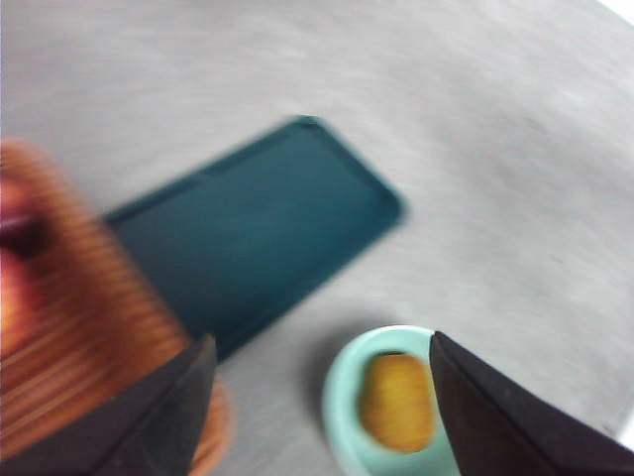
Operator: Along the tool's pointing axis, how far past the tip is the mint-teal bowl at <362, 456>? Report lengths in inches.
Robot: 6.2
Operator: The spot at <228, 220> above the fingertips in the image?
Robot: yes
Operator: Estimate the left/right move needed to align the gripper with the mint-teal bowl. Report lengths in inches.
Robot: right 1.1
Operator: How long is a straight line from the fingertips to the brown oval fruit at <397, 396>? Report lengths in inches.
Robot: 8.8
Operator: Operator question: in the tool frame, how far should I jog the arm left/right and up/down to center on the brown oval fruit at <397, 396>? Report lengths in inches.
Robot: right 2.0 / down 5.8
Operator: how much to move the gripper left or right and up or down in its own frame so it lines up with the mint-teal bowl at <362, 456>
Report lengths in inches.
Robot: right 1.1 / down 8.0
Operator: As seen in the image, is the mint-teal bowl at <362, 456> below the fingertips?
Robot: yes
